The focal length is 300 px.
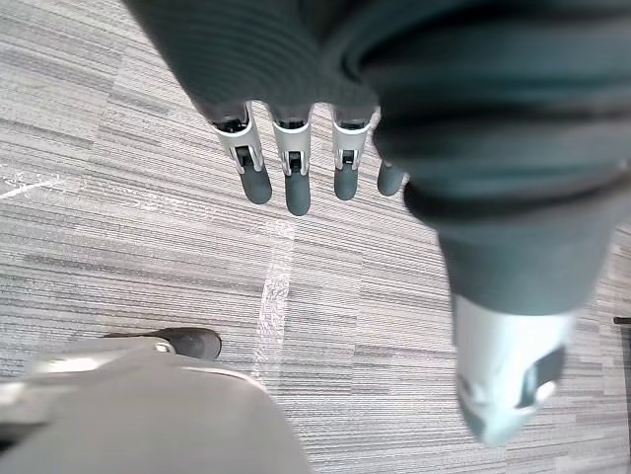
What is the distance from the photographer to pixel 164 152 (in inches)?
20.72

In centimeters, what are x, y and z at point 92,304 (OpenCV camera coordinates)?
(-35.6, 9.1, 45.7)

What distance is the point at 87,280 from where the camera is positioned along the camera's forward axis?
18.07 inches

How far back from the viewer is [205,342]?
1.630ft

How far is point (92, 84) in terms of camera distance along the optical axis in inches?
19.52

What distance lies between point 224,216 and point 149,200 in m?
0.123

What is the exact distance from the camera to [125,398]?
0.525 feet

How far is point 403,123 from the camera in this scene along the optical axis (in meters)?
0.053

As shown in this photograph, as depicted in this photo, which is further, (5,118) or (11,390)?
(5,118)

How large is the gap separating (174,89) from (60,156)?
0.716ft

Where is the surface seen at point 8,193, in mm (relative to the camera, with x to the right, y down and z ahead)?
(-468, -78, 435)

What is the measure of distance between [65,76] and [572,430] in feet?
5.006

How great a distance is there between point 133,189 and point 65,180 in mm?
93

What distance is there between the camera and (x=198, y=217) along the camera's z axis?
0.534 m

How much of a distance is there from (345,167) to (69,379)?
0.669ft

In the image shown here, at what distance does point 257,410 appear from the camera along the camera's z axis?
0.649ft

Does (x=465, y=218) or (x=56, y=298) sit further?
(x=56, y=298)

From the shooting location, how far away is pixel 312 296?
1.982ft

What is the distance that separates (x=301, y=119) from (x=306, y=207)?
6.1 cm

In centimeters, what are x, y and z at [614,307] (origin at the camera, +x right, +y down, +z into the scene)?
(111.9, 23.7, 112.5)

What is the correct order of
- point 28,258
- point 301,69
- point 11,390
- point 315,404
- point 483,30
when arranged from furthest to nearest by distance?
point 315,404
point 28,258
point 11,390
point 301,69
point 483,30

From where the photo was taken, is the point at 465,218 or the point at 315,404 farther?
the point at 315,404

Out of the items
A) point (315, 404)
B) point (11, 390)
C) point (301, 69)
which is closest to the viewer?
point (301, 69)
